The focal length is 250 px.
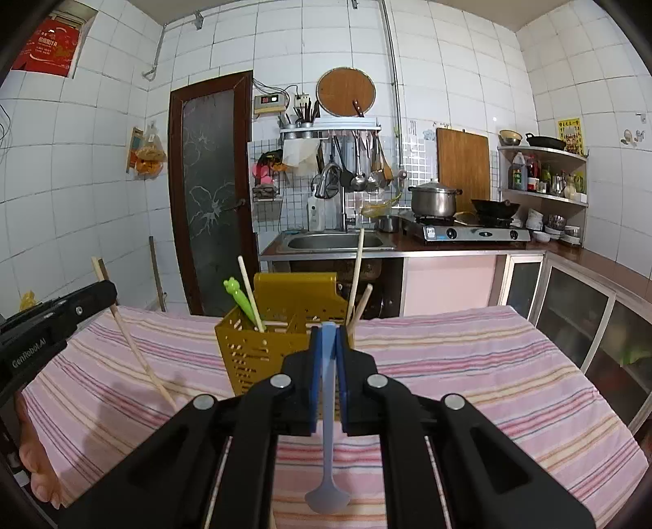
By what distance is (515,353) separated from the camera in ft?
1.077

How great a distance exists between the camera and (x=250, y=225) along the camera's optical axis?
157.8cm

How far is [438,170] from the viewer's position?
4.737 feet

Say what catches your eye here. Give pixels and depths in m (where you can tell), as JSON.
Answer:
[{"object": "perforated yellow plastic holder", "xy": [253, 350], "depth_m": 0.254}, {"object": "flat blue spoon", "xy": [327, 479]}, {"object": "pink striped cloth", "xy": [468, 366], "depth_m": 0.328}]

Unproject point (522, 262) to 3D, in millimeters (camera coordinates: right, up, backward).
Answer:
(1049, 26, -1048)

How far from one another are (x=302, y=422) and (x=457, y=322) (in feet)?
1.543

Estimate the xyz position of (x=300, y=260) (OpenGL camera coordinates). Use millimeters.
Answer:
(-110, 28, -1042)

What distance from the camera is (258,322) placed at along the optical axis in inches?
12.05

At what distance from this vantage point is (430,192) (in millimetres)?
1127

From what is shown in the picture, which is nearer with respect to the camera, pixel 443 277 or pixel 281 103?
pixel 443 277

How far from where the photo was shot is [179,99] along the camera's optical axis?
1268mm

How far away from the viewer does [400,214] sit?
1.491 m

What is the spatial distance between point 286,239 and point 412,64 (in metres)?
1.479

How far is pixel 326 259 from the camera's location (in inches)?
40.41

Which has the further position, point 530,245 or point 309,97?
point 309,97

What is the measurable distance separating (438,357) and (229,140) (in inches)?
64.86

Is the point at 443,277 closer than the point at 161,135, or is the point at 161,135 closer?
the point at 443,277

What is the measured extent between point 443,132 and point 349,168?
2.358ft
